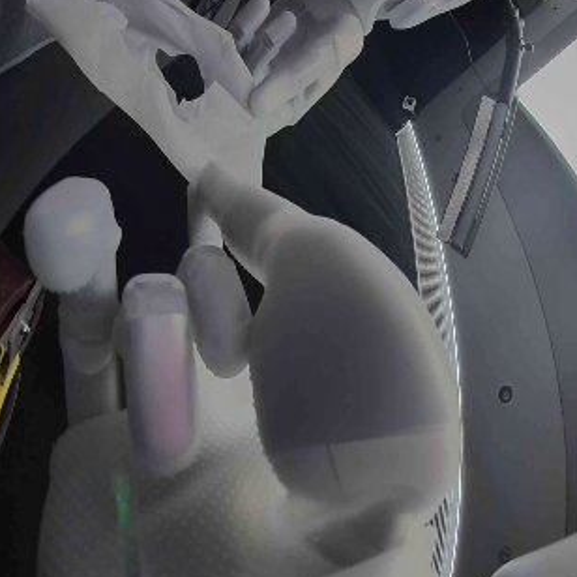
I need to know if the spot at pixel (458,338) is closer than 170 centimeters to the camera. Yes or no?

Yes

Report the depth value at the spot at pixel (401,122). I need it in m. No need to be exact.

2.20

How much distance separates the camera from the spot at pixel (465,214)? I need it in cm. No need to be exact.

55

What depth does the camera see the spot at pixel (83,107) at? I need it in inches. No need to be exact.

8

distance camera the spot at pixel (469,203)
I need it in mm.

546

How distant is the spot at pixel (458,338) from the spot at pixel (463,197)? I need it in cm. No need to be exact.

97

